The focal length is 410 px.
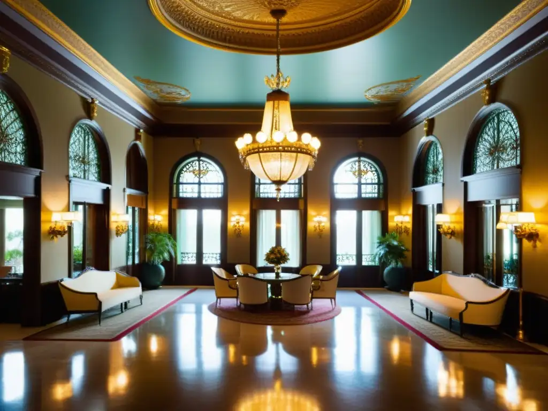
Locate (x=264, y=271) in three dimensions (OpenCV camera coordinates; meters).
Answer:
(-0.30, 2.09, 13.09)

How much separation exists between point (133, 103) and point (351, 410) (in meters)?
9.34

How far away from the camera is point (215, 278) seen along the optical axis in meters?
9.50

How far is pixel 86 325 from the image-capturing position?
7.72 meters

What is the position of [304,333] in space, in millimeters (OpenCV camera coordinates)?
(532, 2254, 7262)

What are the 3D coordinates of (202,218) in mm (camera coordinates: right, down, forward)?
(-2300, 402, 13195)

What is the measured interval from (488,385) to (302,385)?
7.27 feet

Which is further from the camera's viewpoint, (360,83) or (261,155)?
(360,83)

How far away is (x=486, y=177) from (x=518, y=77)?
6.28 ft

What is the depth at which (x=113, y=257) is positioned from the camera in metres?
10.3

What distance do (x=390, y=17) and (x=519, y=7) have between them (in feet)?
6.21

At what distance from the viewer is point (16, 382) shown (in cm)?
491

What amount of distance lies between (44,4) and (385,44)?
19.2 ft

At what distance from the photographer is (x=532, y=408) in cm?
428

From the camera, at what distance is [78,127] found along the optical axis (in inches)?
357

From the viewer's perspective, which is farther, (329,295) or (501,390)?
(329,295)

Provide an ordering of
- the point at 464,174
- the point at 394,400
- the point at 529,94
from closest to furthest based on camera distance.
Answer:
the point at 394,400 < the point at 529,94 < the point at 464,174

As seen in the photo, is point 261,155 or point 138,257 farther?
point 138,257

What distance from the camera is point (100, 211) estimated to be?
33.2ft

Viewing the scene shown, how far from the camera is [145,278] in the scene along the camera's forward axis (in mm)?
12102

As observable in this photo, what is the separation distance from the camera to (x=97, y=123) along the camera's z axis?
31.3 ft

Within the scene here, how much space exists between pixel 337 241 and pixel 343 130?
350 centimetres

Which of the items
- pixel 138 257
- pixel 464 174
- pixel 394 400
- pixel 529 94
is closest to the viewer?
pixel 394 400
